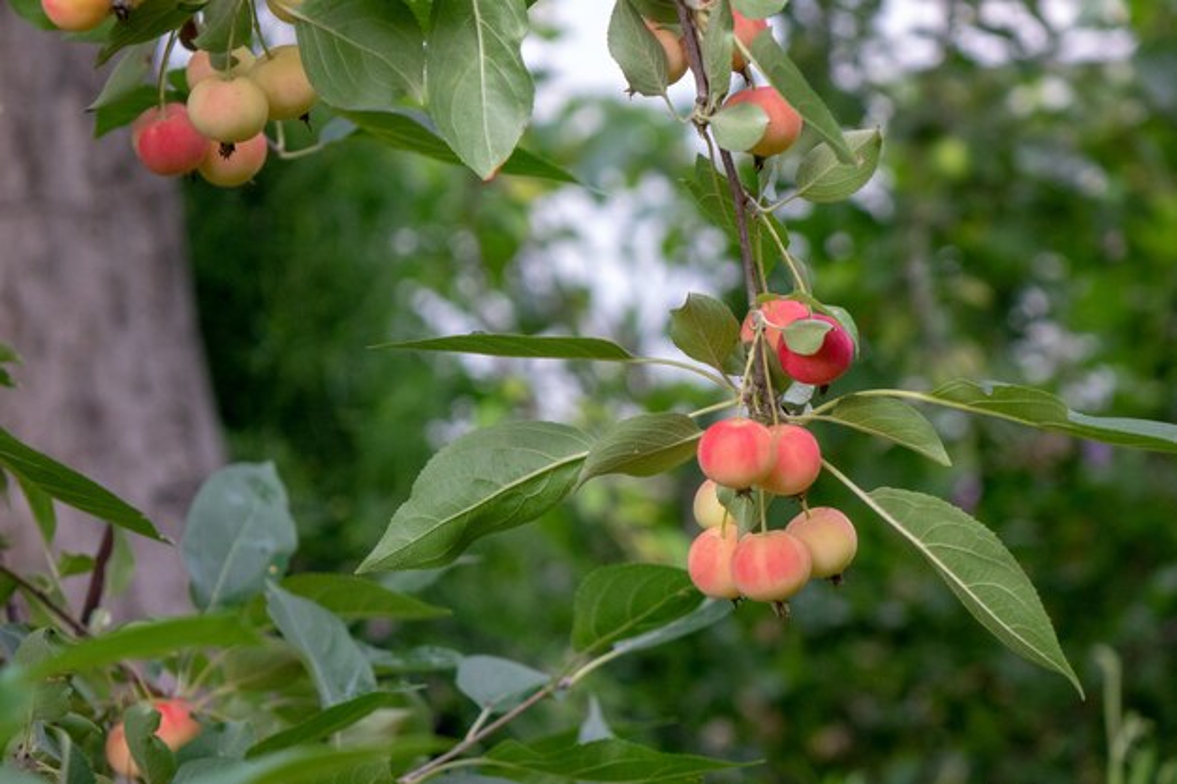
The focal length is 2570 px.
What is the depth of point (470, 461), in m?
0.70
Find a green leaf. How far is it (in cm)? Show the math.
Position in the image: (519, 346)
Endpoints: (373, 346), (634, 358)
Apparent span = √((634 − 373)² + (358 − 346)²) = 261 px
Real span ≈ 7.1 cm
Depth = focal length × real span ÷ apparent span = 2570 × 7.1 ÷ 261 = 69.9 cm
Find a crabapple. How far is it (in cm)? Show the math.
Position in the image: (166, 732)
Endpoints: (108, 762), (190, 713)
Apparent span = √((190 − 108)² + (762 − 713)²) = 96 px
Real span ≈ 3.0 cm
Depth = focal length × real span ÷ apparent span = 2570 × 3.0 ÷ 96 = 80.3 cm
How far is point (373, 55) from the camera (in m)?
0.69
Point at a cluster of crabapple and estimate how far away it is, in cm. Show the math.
Position in the image: (769, 476)
Endpoints: (751, 596), (800, 303)
Apparent span = √((800 − 751)² + (596 − 303)²) = 297 px
Real span ≈ 7.6 cm
Depth = focal length × real span ÷ apparent span = 2570 × 7.6 ÷ 297 = 65.8 cm
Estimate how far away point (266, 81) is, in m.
0.70
